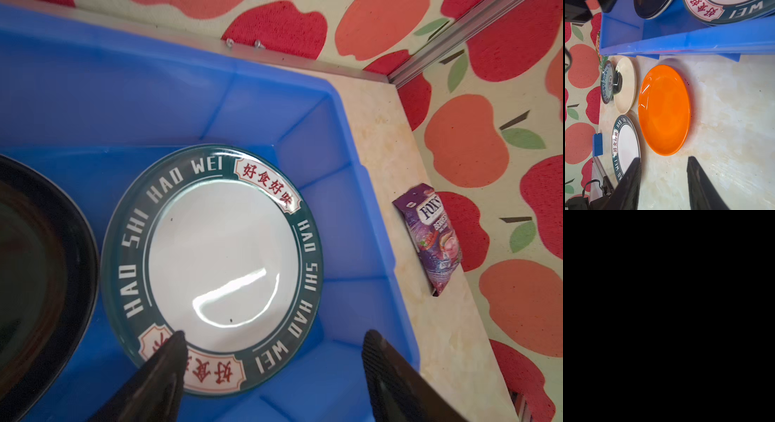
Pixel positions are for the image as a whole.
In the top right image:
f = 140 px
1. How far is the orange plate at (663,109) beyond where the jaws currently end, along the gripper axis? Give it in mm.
I'd say 151 mm.
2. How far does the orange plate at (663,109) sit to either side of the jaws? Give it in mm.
It comes to 3 mm to the right.
